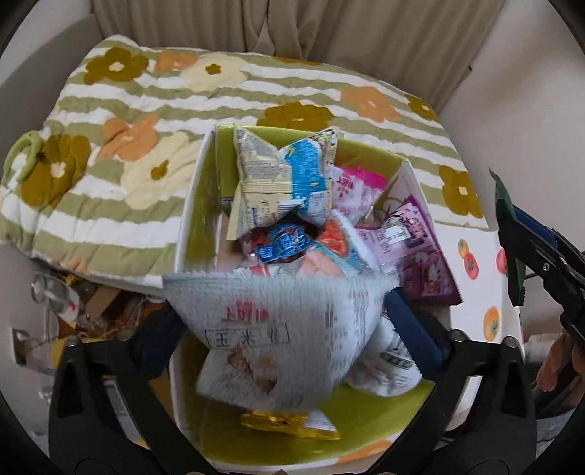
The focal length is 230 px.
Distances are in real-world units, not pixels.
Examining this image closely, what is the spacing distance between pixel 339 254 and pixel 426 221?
131 millimetres

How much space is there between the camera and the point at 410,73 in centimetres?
102.8

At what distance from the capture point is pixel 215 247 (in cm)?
27.9

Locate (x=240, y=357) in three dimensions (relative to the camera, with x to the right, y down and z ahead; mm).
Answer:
(-25, 63, 93)

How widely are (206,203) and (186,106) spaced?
0.66 meters

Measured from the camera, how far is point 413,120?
0.91 metres

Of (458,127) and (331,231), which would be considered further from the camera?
(458,127)

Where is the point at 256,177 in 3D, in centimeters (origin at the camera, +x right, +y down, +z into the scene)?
(-3.3, -4.3, 20.0)

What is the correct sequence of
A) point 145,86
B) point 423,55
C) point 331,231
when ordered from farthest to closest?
point 423,55, point 145,86, point 331,231

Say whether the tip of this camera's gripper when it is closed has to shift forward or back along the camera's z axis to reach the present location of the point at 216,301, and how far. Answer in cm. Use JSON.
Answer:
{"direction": "back", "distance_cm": 4.4}

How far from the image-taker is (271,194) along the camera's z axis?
0.20m

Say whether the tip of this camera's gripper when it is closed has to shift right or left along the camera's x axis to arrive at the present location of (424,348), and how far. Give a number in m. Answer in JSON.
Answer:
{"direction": "right", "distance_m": 0.053}

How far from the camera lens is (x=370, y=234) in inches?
9.15

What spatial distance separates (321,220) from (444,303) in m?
0.17

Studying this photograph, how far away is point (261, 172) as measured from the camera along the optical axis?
7.80 inches

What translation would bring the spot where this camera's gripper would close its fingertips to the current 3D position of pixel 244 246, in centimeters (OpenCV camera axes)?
(-5.2, -1.1, 11.4)

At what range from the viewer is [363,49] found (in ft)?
3.07

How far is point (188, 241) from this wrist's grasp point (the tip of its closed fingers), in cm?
9.4

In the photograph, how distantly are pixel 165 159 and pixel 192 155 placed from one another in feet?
0.27

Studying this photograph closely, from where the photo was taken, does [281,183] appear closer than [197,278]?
No

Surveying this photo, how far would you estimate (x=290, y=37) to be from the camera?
2.814 ft

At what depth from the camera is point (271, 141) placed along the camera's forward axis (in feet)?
0.79

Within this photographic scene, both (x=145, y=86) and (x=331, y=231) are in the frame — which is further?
(x=145, y=86)

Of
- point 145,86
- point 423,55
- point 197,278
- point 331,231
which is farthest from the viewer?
point 423,55

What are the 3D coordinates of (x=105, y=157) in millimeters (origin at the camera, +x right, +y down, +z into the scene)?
(-575, -208, 489)

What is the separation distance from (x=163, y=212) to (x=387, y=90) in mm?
1173

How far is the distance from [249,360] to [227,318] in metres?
0.03
